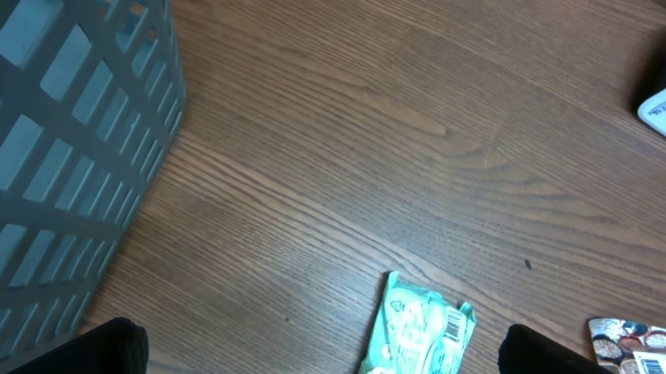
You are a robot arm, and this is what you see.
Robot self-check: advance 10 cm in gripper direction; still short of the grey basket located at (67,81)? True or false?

false

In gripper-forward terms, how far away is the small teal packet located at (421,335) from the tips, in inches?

about 5.8 in

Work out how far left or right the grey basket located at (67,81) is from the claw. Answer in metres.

left 0.093 m

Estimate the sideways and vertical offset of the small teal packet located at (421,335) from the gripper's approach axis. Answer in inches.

right 3.2 in and down 5.7 in

